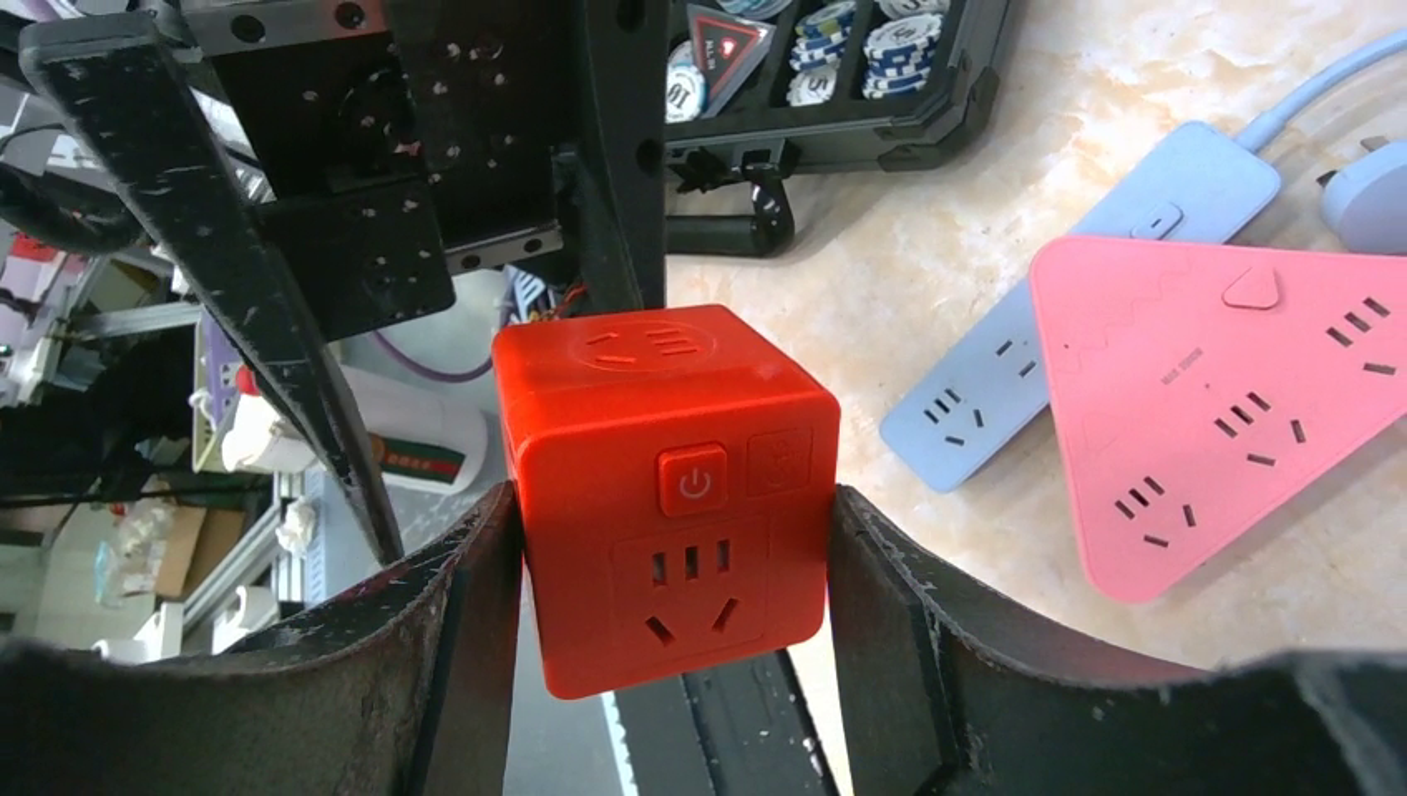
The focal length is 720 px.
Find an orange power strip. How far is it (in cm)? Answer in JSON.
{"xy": [671, 427], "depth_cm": 12.1}
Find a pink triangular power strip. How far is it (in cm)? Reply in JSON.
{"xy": [1228, 347], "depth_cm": 23.9}
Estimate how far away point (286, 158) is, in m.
0.172
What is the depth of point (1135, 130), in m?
0.319
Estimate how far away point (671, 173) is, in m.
0.468
